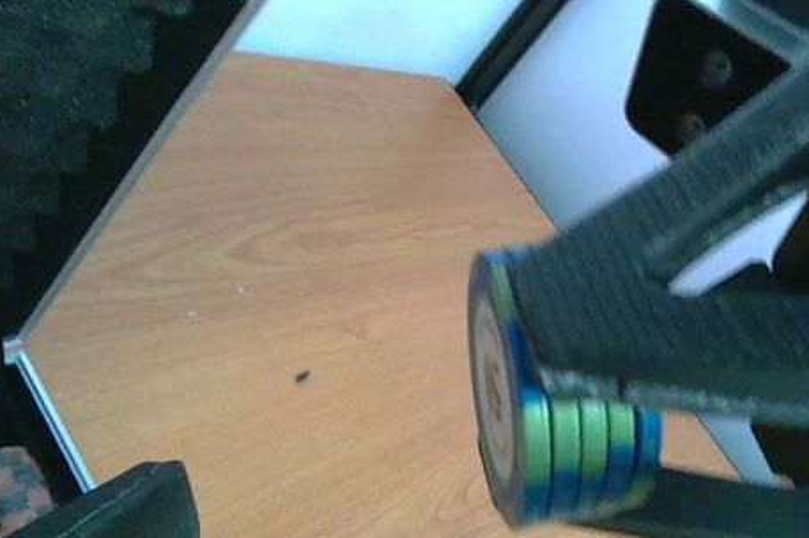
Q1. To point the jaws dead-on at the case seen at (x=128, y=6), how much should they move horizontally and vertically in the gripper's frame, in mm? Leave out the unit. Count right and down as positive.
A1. -87, -58

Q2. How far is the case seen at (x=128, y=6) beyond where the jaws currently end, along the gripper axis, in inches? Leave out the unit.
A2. 3.7

